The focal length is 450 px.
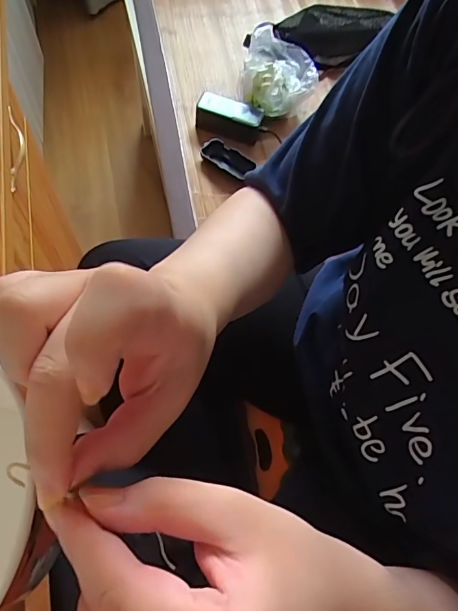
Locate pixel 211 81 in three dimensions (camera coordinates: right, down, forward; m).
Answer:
(-0.037, -0.463, 0.925)

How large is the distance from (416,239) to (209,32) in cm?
87.9

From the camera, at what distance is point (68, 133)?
51.62 inches

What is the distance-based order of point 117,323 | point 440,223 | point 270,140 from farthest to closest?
point 270,140 > point 440,223 > point 117,323

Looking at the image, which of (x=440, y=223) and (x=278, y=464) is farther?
(x=278, y=464)

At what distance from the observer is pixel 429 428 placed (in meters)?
0.322

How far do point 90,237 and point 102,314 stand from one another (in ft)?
4.077

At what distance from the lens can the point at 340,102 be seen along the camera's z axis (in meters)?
0.339

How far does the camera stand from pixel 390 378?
34.6 centimetres

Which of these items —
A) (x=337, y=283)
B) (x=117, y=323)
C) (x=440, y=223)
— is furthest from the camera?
(x=337, y=283)

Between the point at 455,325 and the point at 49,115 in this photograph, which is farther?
the point at 49,115

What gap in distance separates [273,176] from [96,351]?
299 mm

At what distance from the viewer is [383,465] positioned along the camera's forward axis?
35.0 cm

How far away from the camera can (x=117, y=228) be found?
134.2 centimetres

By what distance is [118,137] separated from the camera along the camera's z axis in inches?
55.00

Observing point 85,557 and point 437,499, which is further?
point 437,499

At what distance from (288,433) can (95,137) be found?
3.754 feet

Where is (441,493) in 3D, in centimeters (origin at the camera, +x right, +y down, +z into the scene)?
(14.3, 12.7, 30.5)

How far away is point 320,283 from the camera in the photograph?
1.783ft

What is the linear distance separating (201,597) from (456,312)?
246 mm

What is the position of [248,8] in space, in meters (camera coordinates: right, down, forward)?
(0.044, -0.666, 1.007)

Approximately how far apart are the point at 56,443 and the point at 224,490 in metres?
0.071

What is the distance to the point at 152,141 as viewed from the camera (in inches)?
58.18
